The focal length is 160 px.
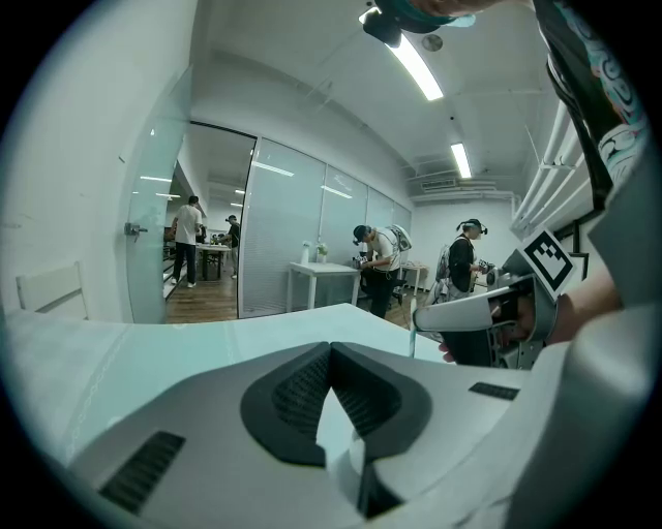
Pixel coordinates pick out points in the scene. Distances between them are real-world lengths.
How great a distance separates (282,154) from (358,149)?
5.162 ft

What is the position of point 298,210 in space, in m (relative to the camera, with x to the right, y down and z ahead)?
(-0.420, -0.720, 1.996)

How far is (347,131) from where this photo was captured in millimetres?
2292

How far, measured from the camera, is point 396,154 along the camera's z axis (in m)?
3.099

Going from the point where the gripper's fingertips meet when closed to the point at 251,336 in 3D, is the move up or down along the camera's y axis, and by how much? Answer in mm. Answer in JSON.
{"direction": "down", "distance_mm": 117}

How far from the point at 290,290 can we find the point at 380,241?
1288mm

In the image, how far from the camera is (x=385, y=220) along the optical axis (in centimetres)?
327.2

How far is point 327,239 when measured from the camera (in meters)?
2.357

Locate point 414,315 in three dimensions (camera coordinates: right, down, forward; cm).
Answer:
(9.3, 5.7, 15.6)

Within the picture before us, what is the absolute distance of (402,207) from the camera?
147.50 inches

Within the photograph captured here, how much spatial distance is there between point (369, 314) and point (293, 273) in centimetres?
152.1

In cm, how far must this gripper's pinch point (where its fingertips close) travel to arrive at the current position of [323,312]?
42.6

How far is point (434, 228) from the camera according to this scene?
12.610ft

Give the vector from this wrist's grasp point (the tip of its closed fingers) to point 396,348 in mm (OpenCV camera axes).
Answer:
(161, 162, 241)

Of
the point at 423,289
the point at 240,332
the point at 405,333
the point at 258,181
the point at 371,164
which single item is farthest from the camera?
the point at 423,289

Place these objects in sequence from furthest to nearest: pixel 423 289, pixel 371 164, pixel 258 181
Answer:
pixel 423 289
pixel 371 164
pixel 258 181

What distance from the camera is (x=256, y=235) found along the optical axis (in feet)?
5.613

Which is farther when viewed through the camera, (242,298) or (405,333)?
(242,298)

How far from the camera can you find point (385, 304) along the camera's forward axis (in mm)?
2008

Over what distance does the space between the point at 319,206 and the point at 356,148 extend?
58.96 inches

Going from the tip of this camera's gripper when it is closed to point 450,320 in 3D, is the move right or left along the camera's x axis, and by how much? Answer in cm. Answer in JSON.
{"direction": "right", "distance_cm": 11.1}

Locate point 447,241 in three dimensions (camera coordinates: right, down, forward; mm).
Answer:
(3170, -620, 3626)

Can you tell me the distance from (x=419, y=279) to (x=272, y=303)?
392.4cm

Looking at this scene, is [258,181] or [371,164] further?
[371,164]

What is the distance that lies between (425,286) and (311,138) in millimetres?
4363

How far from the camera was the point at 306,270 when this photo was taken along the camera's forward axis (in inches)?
63.49

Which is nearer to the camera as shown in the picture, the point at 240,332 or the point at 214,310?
the point at 240,332
